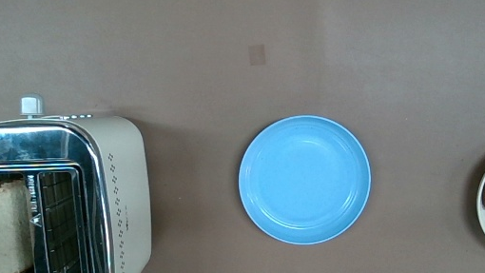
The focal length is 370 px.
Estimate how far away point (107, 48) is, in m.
0.55
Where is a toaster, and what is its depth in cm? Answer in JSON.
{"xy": [79, 163], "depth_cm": 39.2}
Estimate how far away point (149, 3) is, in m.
0.54
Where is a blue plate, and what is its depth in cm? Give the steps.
Location: (305, 179)
Edge pixels: (239, 180), (370, 180)
Size in the image = 370 - 239 = 131 px
Physical size ≈ 19.9 cm
Depth = focal length × physical size / size in the image = 370 × 19.9 / 131 = 56.2 cm
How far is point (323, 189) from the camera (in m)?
0.57
